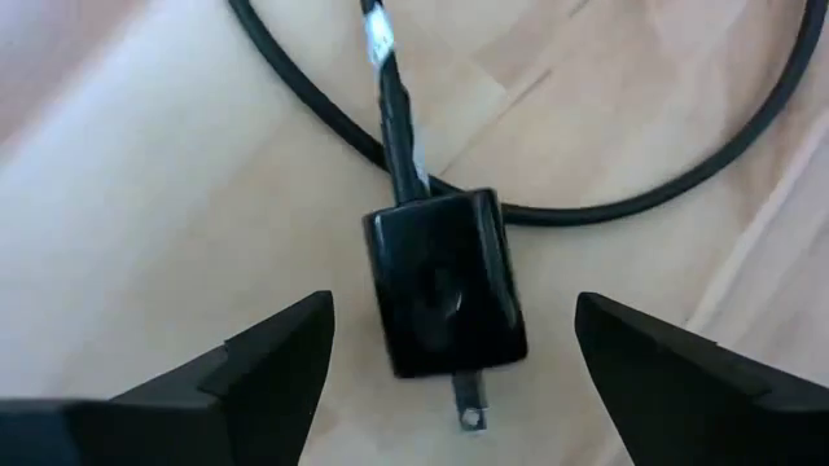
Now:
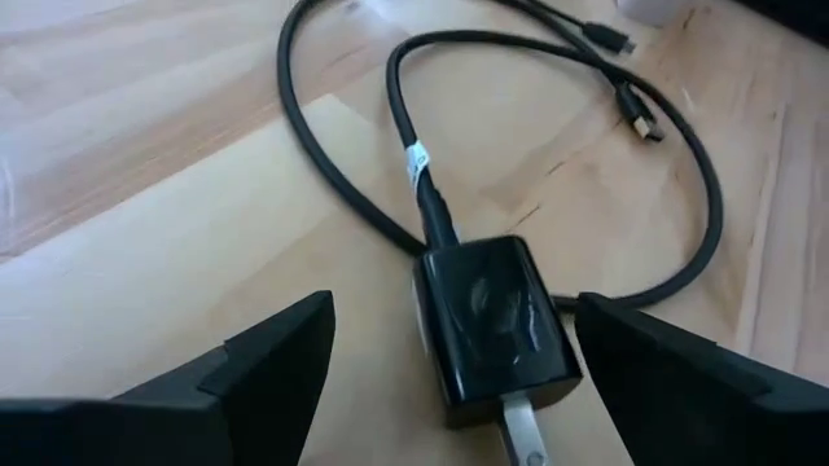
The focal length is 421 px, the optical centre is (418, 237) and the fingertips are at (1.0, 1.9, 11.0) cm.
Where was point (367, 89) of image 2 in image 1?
out of view
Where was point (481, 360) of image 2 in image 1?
[422, 344]
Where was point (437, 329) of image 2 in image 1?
[385, 306]
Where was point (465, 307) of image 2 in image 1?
[412, 286]
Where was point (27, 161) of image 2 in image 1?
out of view
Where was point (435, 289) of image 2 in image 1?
[383, 261]
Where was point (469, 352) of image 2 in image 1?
[413, 331]
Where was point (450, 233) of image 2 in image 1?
[409, 170]
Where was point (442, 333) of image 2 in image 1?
[389, 311]
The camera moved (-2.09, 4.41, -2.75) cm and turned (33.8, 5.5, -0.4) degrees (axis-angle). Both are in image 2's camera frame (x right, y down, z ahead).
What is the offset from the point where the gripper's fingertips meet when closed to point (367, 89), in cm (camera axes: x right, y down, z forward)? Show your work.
Match in image 1: out of view, so can't triangulate
Depth ≈ 18.8 cm
Right of the camera = (x − centre x) × depth ÷ focal length = (367 − 418) × 18.8 ÷ 421 = -2.3 cm
Down from the camera = (y − centre y) × depth ÷ focal length = (89 − 237) × 18.8 ÷ 421 = -6.6 cm
Offset = (right, down, depth) − fingertips = (-2.3, -6.6, 18.8) − (1.0, 1.9, 11.0) = (-3.3, -8.5, 7.8) cm
Between the fingers? no
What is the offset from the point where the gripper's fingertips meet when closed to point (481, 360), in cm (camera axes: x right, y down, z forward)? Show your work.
Match in image 1: (422, 344)
Lens distortion: small
Without the rotation = (422, 344) rotated by (-33.8, -5.5, 0.4) degrees = (370, 707)
Disparity in y = 707 − 360 = 347 px
Pixels from centre = 707 − 237 = 470 px
Depth = (focal length × move down − pixels from centre × move ahead) ÷ disparity = (421 × 4.41 − 470 × (-2.75)) ÷ 347 = (1856.61 − (-1292.5)) ÷ 347 = 3149.11 ÷ 347 = 9.1 cm
Right of the camera = (x − centre x) × depth ÷ focal length = (481 − 418) × 9.1 ÷ 421 = 1.4 cm
Down from the camera = (y − centre y) × depth ÷ focal length = (360 − 237) × 9.1 ÷ 421 = 2.7 cm
Offset = (right, down, depth) − fingertips = (1.4, 2.7, 9.1) − (1.0, 1.9, 11.0) = (0.4, 0.8, -1.9) cm
Between the fingers? yes
